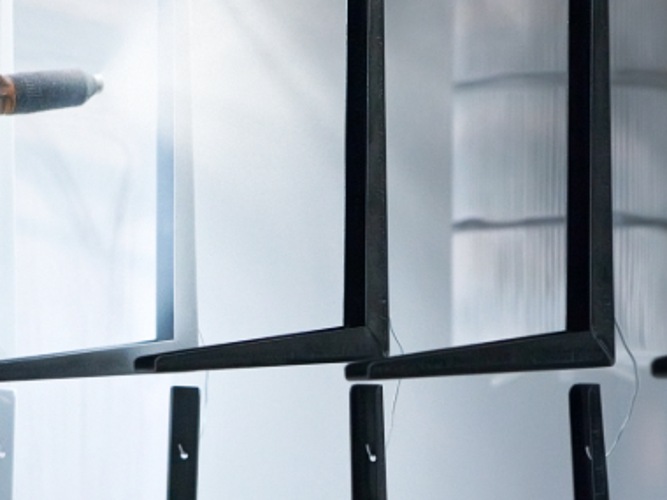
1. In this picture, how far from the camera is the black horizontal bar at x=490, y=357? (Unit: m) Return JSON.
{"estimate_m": 1.510}
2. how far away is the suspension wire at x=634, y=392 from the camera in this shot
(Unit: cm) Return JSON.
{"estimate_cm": 168.1}
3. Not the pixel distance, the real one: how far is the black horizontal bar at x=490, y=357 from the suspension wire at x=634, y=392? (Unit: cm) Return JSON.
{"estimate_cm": 26.4}
